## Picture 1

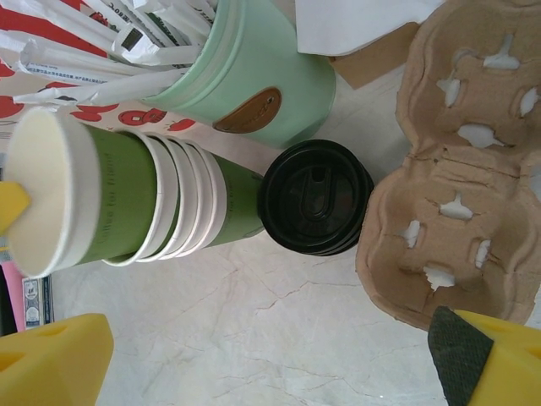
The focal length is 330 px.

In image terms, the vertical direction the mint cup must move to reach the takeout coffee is down.
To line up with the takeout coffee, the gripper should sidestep right.
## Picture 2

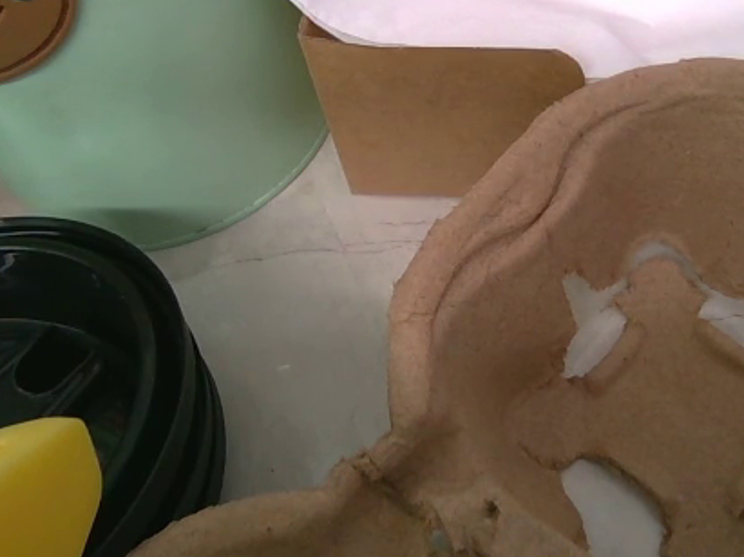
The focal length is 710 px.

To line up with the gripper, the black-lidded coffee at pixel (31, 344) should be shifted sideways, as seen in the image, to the right.
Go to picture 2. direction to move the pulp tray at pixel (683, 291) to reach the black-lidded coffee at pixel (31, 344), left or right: left
